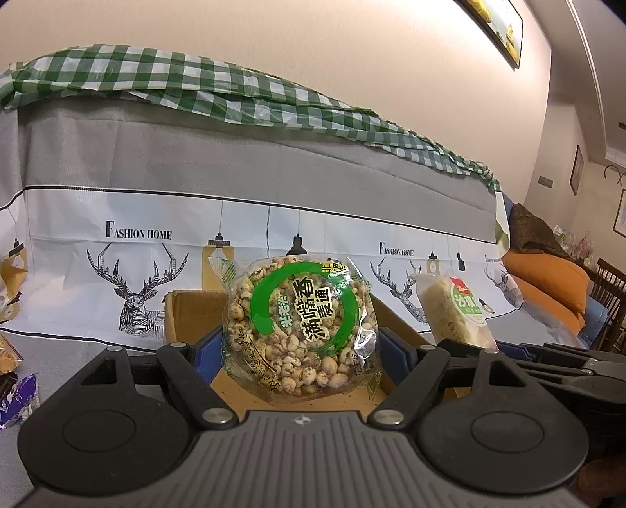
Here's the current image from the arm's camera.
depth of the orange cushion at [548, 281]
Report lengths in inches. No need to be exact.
36 inches.
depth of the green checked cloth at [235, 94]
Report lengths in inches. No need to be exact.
19 inches.
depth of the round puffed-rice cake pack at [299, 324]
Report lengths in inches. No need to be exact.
5 inches.
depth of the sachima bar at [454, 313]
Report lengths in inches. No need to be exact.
7 inches.
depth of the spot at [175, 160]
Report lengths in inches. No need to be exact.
19 inches.
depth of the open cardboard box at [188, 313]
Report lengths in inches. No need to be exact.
12 inches.
